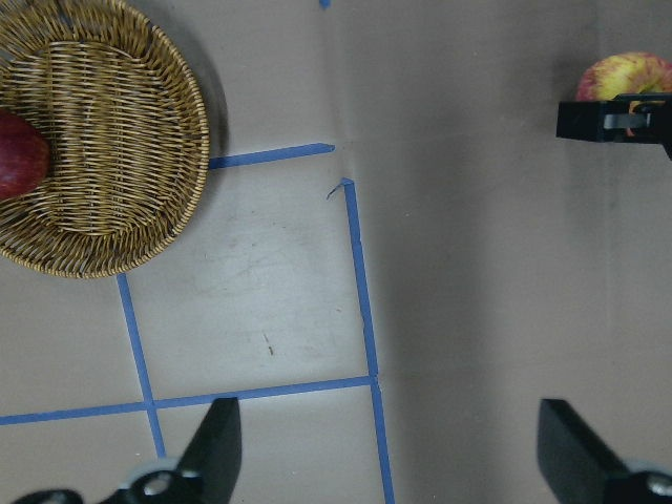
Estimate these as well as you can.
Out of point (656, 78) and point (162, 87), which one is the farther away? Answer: Point (162, 87).
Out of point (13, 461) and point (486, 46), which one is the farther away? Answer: Point (13, 461).
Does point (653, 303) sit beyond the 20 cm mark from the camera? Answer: Yes.
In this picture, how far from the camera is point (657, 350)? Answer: 48.4 cm.
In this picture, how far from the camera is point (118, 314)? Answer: 49.5 cm.
